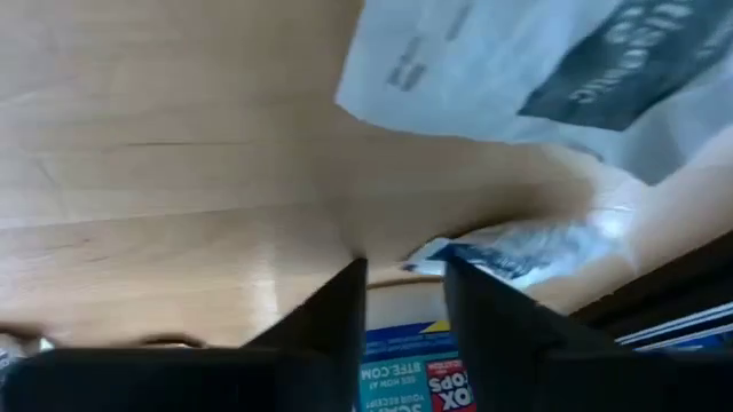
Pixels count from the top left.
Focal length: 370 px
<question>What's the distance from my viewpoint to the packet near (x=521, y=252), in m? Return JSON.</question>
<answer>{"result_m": 0.11}</answer>
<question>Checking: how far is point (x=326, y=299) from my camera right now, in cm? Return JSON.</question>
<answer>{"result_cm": 8}</answer>
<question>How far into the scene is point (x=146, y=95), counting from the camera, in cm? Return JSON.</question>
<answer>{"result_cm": 6}</answer>
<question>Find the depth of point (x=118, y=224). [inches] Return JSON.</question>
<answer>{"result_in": 3}</answer>
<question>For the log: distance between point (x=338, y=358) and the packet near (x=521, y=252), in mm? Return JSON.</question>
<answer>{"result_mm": 67}</answer>
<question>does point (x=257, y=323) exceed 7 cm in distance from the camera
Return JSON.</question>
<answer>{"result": true}</answer>
